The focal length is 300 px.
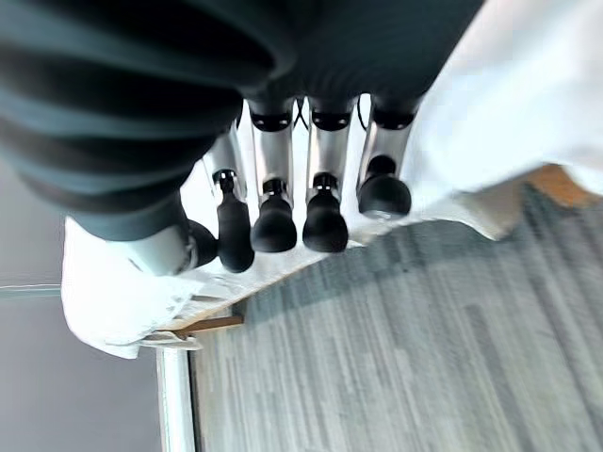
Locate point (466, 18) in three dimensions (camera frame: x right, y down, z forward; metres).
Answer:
(0.038, -0.047, 0.063)

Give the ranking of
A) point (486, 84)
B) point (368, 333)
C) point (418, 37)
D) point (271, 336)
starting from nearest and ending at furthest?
1. point (418, 37)
2. point (486, 84)
3. point (368, 333)
4. point (271, 336)

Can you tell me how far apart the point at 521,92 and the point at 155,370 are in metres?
1.311

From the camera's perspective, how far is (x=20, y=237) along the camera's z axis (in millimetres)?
983

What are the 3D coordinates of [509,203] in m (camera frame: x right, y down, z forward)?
(0.221, -0.036, 0.298)

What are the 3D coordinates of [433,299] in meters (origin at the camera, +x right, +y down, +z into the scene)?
(0.320, 0.130, 0.651)

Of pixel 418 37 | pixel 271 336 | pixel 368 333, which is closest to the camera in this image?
pixel 418 37

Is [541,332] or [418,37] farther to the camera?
[541,332]

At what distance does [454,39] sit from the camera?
0.068m

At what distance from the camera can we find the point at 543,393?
0.509 meters

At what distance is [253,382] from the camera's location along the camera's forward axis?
3.771 ft

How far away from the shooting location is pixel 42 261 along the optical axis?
1.006 meters

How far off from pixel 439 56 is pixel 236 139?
8.6cm

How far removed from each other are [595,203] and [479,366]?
1.139 ft

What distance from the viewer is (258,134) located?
11.7 cm

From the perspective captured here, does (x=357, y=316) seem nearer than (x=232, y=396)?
Yes

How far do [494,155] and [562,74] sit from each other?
4.7 centimetres

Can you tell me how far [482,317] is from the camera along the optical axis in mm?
583

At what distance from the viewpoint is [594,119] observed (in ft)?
0.423

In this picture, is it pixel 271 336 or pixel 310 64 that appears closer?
pixel 310 64

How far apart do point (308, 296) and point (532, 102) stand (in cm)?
83.8

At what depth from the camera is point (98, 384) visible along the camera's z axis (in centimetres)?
101.9

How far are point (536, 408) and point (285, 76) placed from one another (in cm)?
70.4
